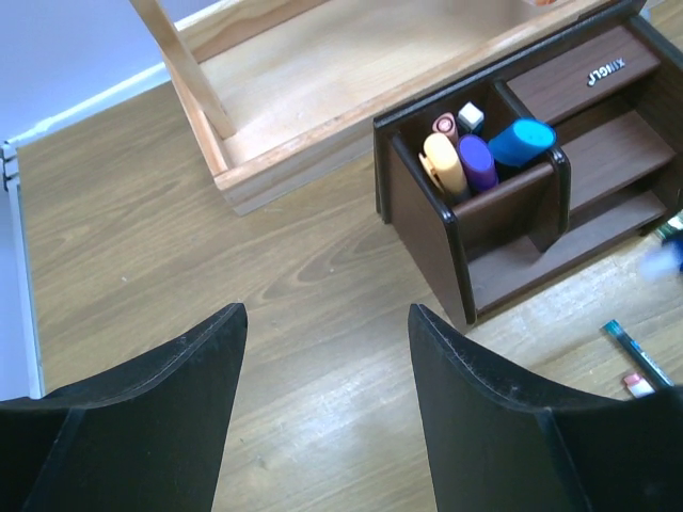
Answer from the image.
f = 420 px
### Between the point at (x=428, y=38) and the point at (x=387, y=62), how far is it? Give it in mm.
~54 mm.

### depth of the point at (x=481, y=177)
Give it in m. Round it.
~0.24 m.

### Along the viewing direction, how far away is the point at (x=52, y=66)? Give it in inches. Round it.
~19 in.

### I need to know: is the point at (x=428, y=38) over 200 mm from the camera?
Yes.

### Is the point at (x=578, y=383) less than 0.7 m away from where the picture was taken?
Yes.

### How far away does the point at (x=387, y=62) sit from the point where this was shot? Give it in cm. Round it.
~46 cm.

